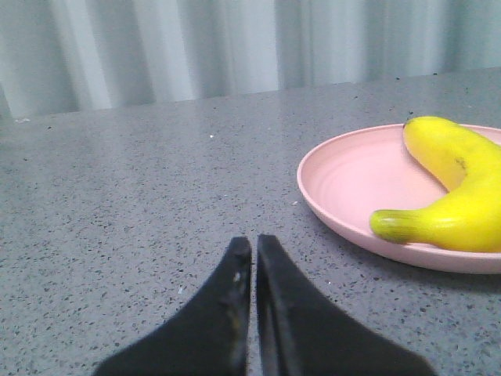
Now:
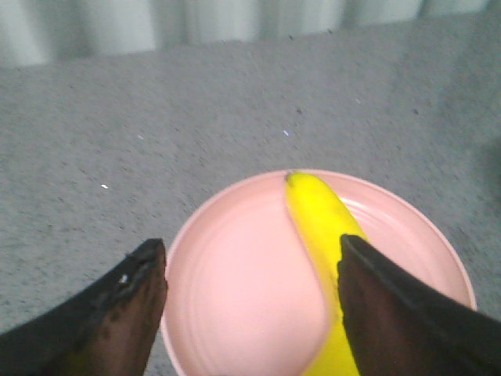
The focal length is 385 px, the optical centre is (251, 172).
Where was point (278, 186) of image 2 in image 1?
[396, 138]
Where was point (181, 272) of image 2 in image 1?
[311, 178]
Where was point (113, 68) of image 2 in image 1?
[246, 99]
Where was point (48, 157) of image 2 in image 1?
[199, 137]
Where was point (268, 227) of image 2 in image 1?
[388, 165]
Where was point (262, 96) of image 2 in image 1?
[374, 106]
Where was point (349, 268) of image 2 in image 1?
on the gripper
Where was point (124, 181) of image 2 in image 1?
[258, 147]
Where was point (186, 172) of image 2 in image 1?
[310, 142]
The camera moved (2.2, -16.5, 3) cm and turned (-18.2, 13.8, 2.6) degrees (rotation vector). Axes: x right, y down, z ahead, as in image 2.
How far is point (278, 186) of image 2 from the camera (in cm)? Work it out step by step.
In image 1: (396, 138)
Lens distortion: small
Without the rotation = (396, 138) rotated by (18.2, -13.8, -2.6) degrees = (299, 8)
Shift in y = 8 − 186 = -178 px
Pixels from centre = 8 − 172 = -164 px
Depth = (focal length × move down − pixels from centre × move ahead) / shift = (385 × (-16.5) − (-164) × 3) / (-178) = (-6352.5 − (-492)) / (-178) = -5860.5 / (-178) = 32.9 cm
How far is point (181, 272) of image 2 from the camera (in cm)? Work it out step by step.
In image 1: (311, 178)
Lens distortion: small
Without the rotation = (311, 178) rotated by (18.2, -13.8, -2.6) degrees = (215, 51)
Shift in y = 51 − 272 = -221 px
Pixels from centre = 51 − 172 = -121 px
Depth = (focal length × move down − pixels from centre × move ahead) / shift = (385 × (-16.5) − (-121) × 3) / (-221) = (-6352.5 − (-363)) / (-221) = -5989.5 / (-221) = 27.1 cm
